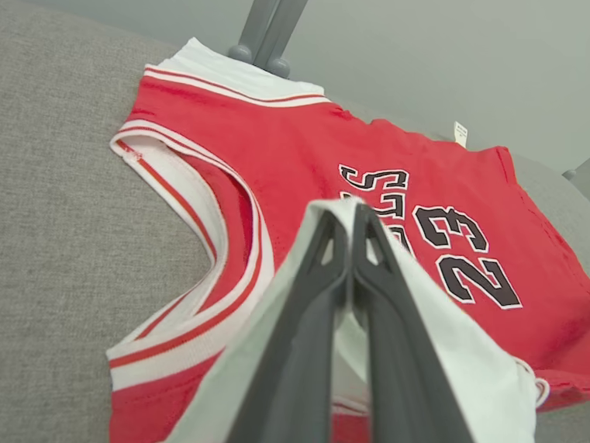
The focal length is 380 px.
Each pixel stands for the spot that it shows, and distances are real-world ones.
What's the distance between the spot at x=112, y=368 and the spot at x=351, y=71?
Approximately 64.7 cm.
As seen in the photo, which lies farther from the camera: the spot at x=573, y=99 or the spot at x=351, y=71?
The farther one is the spot at x=573, y=99.
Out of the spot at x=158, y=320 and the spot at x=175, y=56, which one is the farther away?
The spot at x=175, y=56 is deeper.
